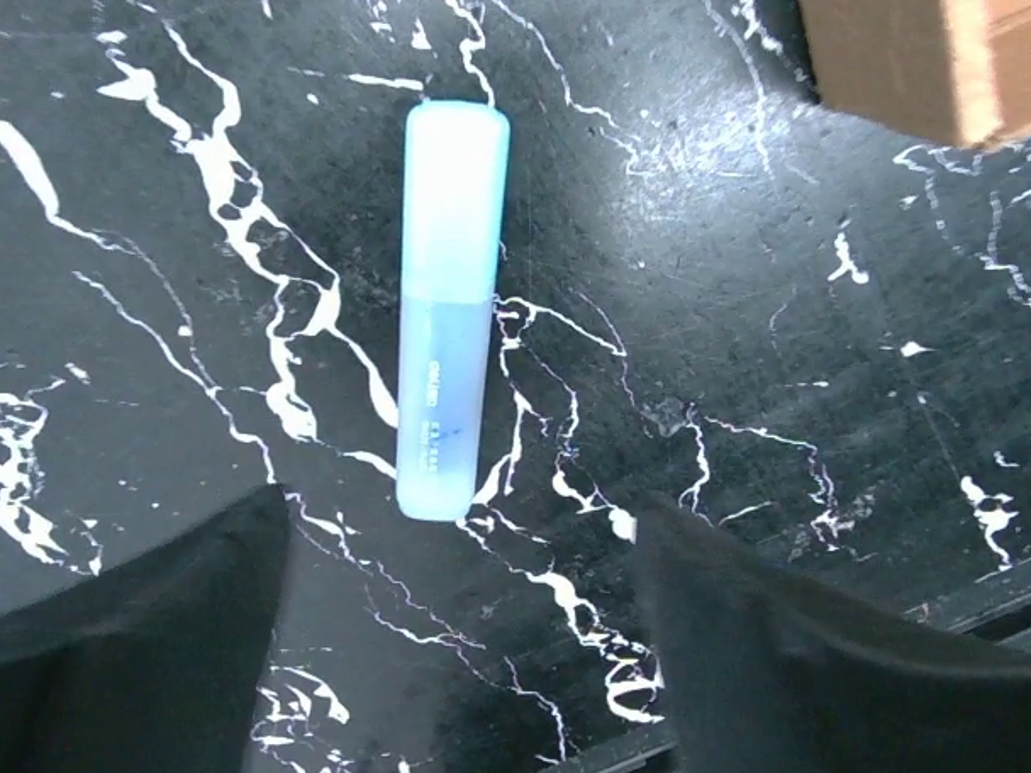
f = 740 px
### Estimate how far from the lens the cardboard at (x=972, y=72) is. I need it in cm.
11.3 cm

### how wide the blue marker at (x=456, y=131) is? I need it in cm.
2.3 cm

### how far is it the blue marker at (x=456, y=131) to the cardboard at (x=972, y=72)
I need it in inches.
3.8 in

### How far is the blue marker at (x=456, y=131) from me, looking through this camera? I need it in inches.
6.5 in

